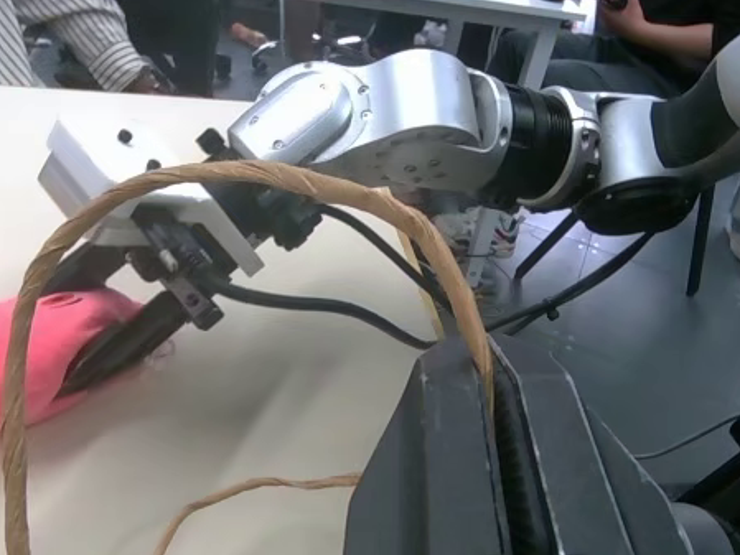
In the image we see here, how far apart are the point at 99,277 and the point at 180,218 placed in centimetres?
8.2

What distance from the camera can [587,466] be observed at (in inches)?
2.48

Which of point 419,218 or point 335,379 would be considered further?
point 335,379

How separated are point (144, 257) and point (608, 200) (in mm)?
260

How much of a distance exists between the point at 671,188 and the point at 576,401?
340mm

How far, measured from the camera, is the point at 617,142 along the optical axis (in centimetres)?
37.9

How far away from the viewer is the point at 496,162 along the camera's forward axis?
365mm

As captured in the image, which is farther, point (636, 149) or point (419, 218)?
point (636, 149)

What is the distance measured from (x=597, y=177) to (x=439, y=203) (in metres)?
0.10

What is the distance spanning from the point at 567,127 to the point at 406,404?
1.105 feet

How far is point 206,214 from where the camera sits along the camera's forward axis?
0.997 feet

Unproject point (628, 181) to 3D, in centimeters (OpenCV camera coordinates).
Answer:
(15.0, -5.5, 36.9)

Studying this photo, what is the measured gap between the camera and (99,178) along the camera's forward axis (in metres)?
0.28

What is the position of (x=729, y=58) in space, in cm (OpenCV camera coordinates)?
(18.8, -11.5, 33.2)

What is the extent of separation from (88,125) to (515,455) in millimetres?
273

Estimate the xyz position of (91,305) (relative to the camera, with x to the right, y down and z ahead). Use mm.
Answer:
(-142, 15, 343)

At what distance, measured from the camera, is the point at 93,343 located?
13.21 inches

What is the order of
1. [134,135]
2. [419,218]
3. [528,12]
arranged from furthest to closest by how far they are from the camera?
[528,12]
[134,135]
[419,218]

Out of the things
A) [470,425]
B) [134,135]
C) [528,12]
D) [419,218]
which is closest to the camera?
[470,425]

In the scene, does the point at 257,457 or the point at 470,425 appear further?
the point at 257,457

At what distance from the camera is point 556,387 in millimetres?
73

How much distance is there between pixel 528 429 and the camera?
2.64 inches

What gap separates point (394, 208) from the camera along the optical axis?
97mm
